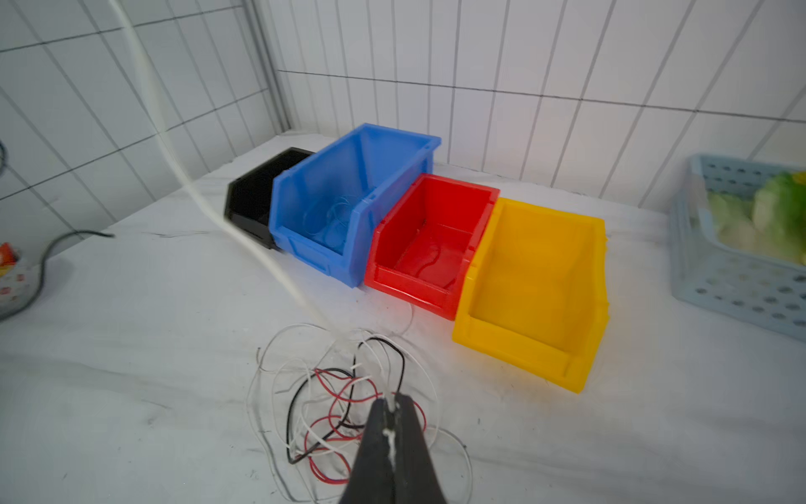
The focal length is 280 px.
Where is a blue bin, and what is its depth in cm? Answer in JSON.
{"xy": [340, 191], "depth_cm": 48.6}
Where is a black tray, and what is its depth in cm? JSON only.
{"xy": [247, 205], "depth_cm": 49.1}
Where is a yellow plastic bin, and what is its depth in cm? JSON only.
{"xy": [533, 303], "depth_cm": 34.3}
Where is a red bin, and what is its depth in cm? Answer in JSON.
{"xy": [426, 238], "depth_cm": 44.0}
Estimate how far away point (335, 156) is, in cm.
45.4
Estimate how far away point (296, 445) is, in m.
0.26
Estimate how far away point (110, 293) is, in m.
0.42
